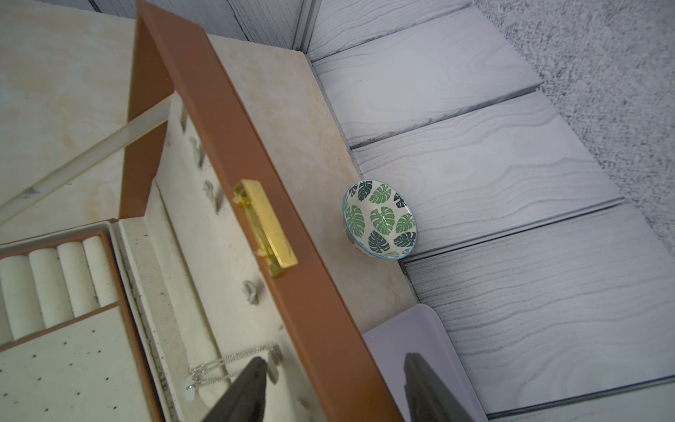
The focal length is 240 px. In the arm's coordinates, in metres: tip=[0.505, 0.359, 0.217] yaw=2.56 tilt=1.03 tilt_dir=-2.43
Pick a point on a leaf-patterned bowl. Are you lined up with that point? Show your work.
Leaf-patterned bowl: at (380, 224)
Spot straight below the gripper: (335, 359)
Error right in the picture: about 0.161 m
Error up in the picture: about 0.186 m
Picture right, in the arm's axes = (cos(yaw), sin(yaw)) = (cos(2.56), sin(2.56)) = (-0.836, 0.549)
Picture up, in the arm's axes = (-sin(yaw), cos(yaw)) = (-0.549, -0.836)
Move = error right * picture right + error up * picture up = 0.161 * (-0.836, 0.549) + 0.186 * (-0.549, -0.836) = (-0.237, -0.067) m
Goal = tip + move = (0.505, 0.359) + (-0.237, -0.067) = (0.268, 0.292) m
Distance to move = sqrt((-0.237)^2 + (-0.067)^2) = 0.246 m
Lined up (within 0.02 m)? 0.246 >= 0.02, so no
